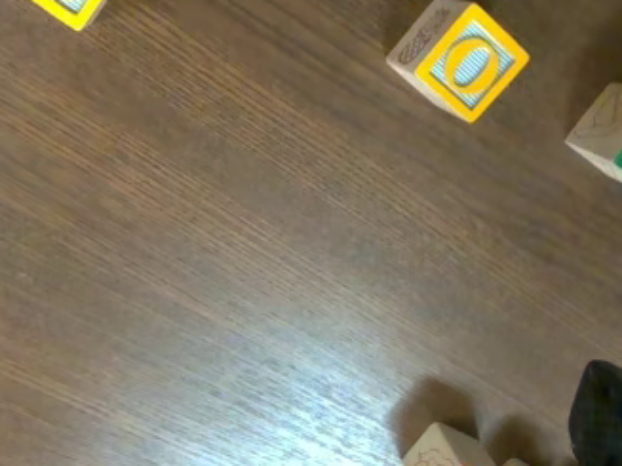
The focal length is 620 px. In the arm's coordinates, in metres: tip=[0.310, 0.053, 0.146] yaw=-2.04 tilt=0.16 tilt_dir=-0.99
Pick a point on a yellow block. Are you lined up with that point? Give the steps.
Yellow block: pixel (476, 61)
Where the gripper would land: (195, 154)
Offset right in the picture: about 0.097 m
Offset up in the picture: about 0.039 m
Picture right, in the arm's axes = (cos(yaw), sin(yaw)) = (cos(-2.04), sin(-2.04)) = (-0.452, -0.892)
Picture up, in the arm's axes = (-sin(yaw), cos(yaw)) = (0.892, -0.452)
Move = offset right * picture right + offset up * picture up = 0.097 * (-0.452, -0.892) + 0.039 * (0.892, -0.452) = (-0.009, -0.104) m
Target = tip + move = (0.310, 0.053) + (-0.009, -0.104) = (0.301, -0.051) m
Distance to move = sqrt((-0.009)^2 + (-0.104)^2) = 0.104 m
Lined up (within 0.02 m)? 0.104 >= 0.02, so no
